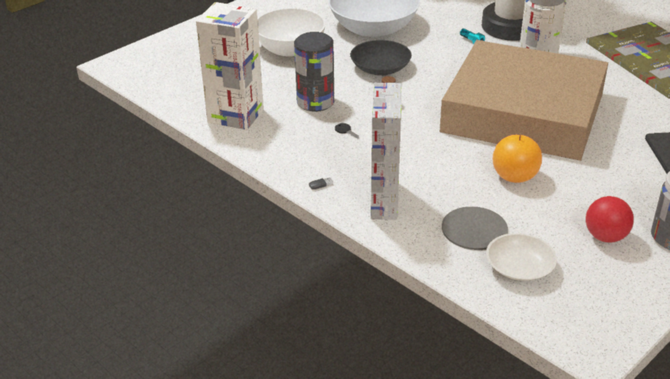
Depth of the point at (450, 131) from the viewer? Give it in centimeters. No need to be exact. Return JSON. -> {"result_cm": 149}
The bowl at (521, 257) is how far from the camera? Give it in centimeters. No need to be exact. Return JSON. -> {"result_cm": 125}
Is the point at (580, 51) less than 400 cm from the camera? Return JSON. -> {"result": true}
I need the actual distance from the point at (464, 54) to the bolt at (472, 35), not the on-screen one. Give it in centimeters. No need to be exact. Return JSON. -> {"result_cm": 5}
Estimate, in the real 3D scene, the distance from the box at (385, 150) to the key at (345, 129). Give it in centimeters. No need to be exact. Return JSON. -> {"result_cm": 27}
Please tell me the depth of the box at (385, 150) as seen from the camera. Give it in centimeters. No need to be exact. Return JSON. -> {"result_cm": 125}
